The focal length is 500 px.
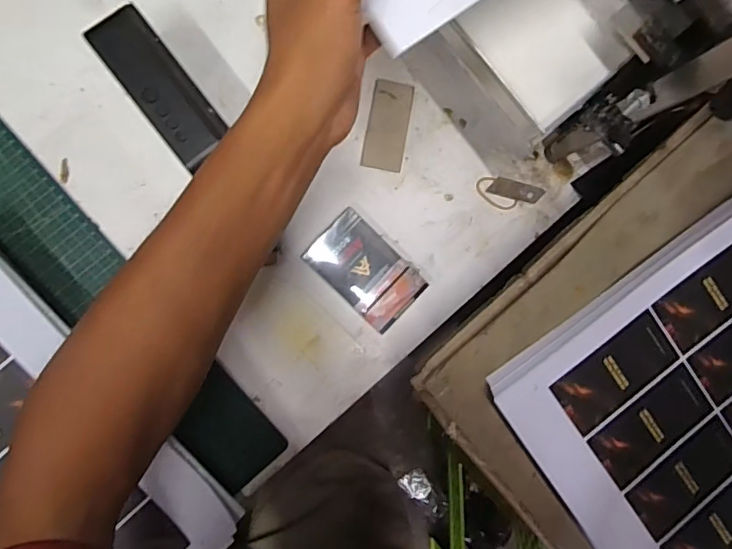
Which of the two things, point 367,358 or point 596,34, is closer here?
point 596,34

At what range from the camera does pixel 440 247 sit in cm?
46.1

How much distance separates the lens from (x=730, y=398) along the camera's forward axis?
377 mm

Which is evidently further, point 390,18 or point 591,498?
point 591,498

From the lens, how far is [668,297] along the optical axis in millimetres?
369

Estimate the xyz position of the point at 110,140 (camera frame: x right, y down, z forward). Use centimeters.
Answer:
(-21.9, -11.5, 42.9)

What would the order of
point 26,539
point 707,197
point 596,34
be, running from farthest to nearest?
point 707,197 → point 596,34 → point 26,539

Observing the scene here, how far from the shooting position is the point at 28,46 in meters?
0.422

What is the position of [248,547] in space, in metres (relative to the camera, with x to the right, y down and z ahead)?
(-0.131, 0.303, 0.561)

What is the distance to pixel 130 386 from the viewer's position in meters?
0.259

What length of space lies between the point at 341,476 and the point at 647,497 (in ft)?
0.980

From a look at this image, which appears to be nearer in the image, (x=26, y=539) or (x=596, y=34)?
(x=26, y=539)

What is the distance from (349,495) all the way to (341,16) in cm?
47.4

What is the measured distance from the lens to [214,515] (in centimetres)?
38.7

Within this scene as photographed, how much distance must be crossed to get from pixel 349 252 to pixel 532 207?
0.180m

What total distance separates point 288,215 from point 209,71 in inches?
8.70

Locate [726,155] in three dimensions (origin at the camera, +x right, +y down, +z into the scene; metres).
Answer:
(0.289, -0.095, 0.402)

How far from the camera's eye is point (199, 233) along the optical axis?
257 millimetres

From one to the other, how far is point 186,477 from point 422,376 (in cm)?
19.8

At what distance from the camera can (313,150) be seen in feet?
0.892

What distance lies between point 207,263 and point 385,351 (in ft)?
0.759

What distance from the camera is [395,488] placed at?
0.565 metres

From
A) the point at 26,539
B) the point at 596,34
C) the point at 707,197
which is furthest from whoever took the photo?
the point at 707,197
